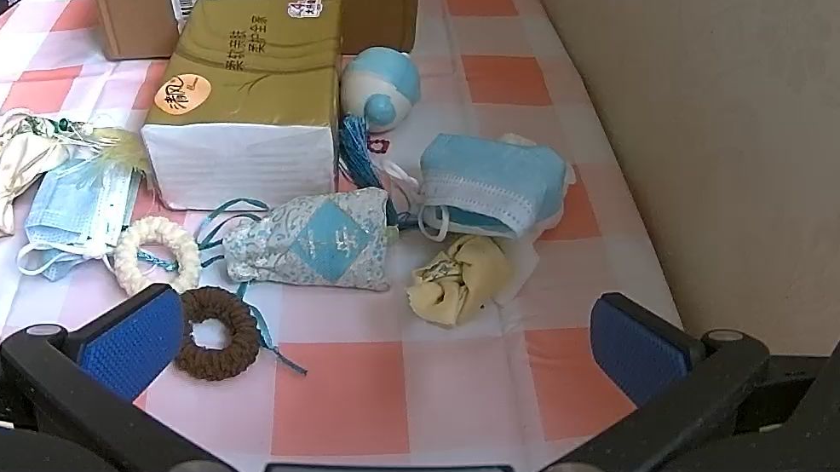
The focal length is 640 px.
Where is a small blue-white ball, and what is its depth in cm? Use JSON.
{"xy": [382, 88], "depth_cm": 35.7}
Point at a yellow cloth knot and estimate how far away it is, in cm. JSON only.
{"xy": [463, 279], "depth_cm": 27.5}
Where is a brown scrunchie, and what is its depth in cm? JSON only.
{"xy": [220, 332], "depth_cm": 27.4}
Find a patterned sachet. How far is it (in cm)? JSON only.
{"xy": [322, 241], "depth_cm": 28.8}
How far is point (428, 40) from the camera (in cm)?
46.0
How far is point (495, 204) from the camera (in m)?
0.26
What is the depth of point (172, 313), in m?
0.13
